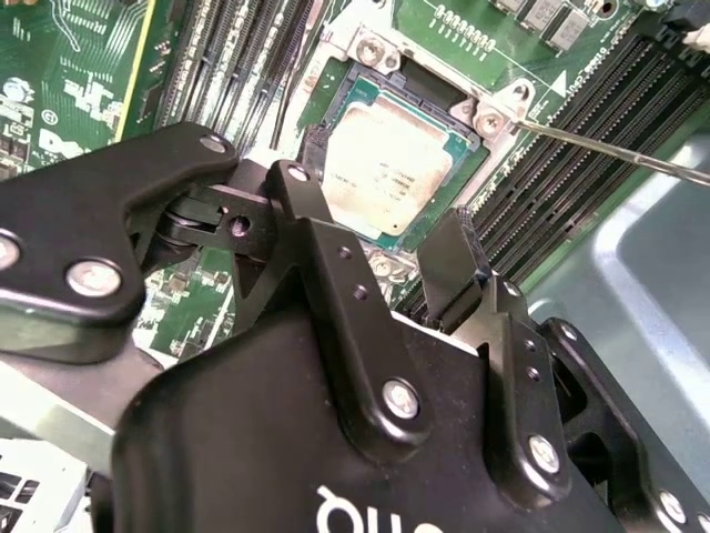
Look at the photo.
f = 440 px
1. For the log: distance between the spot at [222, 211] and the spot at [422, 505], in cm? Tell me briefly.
7.6 centimeters or so.
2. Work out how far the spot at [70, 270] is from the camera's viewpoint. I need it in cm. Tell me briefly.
That's 6.1 centimeters.
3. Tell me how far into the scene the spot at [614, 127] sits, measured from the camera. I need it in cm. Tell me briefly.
Looks like 15.5 centimeters.
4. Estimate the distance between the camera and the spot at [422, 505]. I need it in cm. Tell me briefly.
The camera is 6.1 centimeters from the spot at [422, 505].
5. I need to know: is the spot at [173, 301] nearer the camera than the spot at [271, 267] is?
No.
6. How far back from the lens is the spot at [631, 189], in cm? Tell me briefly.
Depth: 17.0 centimeters.
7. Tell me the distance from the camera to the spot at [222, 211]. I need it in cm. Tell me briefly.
Approximately 10.6 centimeters.
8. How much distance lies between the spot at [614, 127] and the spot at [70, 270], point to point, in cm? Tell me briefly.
Approximately 16.9 centimeters.
